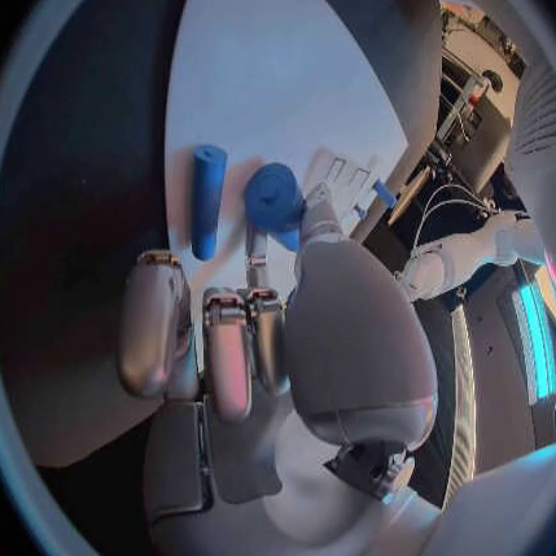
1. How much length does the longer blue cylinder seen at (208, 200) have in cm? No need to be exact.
5 cm.
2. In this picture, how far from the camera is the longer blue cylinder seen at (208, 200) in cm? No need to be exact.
7 cm.
